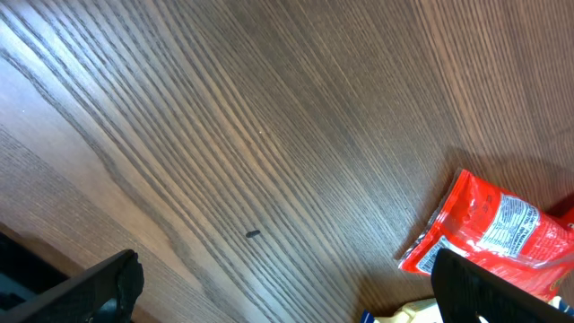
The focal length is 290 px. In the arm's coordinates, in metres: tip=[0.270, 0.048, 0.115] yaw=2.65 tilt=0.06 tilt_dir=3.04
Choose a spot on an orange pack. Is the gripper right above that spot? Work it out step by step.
Orange pack: pixel (515, 240)
Spot straight below the gripper: (277, 134)
Offset right in the image ≈ 0.203 m
Offset up in the image ≈ -0.092 m
Image right, in the arm's axes = (cos(yaw), sin(yaw)) = (cos(2.65), sin(2.65)) = (-0.882, 0.472)
Image up, in the arm's axes = (-sin(yaw), cos(yaw)) = (-0.472, -0.882)
Move = offset right · image right + offset up · image up = 0.203 · (-0.882, 0.472) + (-0.092) · (-0.472, -0.882) = (-0.136, 0.177) m
New position = tip + move = (0.270, 0.048) + (-0.136, 0.177) = (0.134, 0.225) m
Distance to move = √((-0.136)² + 0.177²) = 0.223 m
Lined up (within 0.02 m)? 0.223 ≥ 0.02, so no
